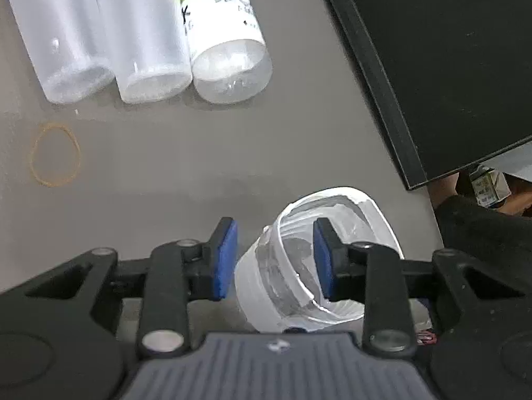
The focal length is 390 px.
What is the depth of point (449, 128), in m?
0.307
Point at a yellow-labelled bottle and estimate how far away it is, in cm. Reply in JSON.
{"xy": [224, 26], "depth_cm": 26.6}
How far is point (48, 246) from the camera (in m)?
0.223
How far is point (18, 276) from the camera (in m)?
0.205
